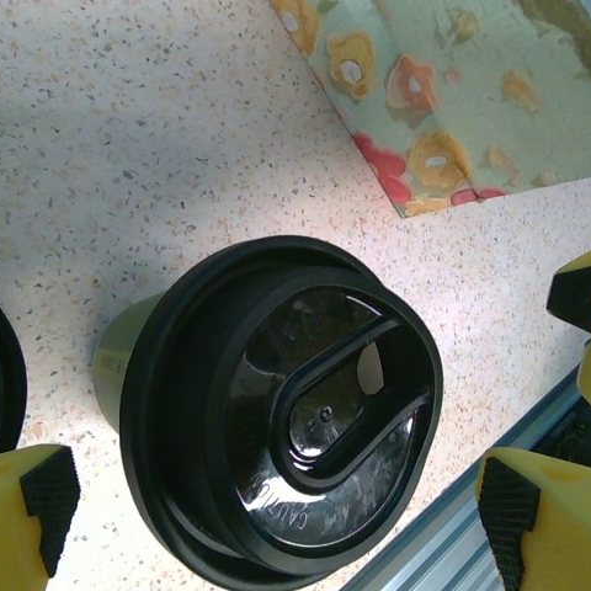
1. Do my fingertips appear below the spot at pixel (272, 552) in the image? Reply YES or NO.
NO
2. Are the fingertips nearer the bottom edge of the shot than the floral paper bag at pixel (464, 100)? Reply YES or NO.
YES
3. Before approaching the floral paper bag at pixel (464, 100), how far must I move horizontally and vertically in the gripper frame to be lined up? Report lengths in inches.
right: 3.7, then up: 2.0
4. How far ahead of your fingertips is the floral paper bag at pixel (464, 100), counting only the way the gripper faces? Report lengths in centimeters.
18.9
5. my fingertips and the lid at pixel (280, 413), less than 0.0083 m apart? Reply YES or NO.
NO
